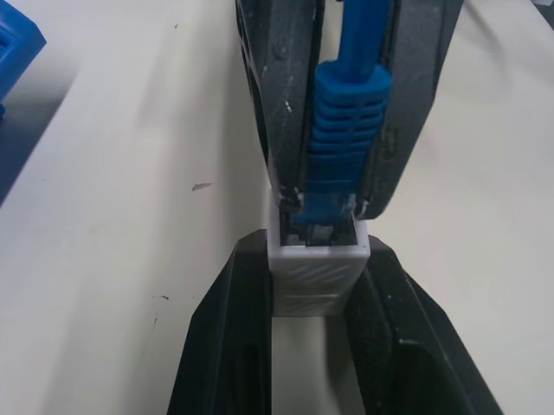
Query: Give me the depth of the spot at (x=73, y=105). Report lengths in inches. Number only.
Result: 5.7
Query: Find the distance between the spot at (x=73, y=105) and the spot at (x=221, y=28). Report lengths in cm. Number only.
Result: 8.6
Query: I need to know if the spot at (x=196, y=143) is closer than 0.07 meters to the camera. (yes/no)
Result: no
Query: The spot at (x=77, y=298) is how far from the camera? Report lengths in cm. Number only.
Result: 9.6
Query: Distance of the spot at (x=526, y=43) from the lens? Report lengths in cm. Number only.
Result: 17.7
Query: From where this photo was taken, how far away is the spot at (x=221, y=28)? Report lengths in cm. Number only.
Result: 18.1
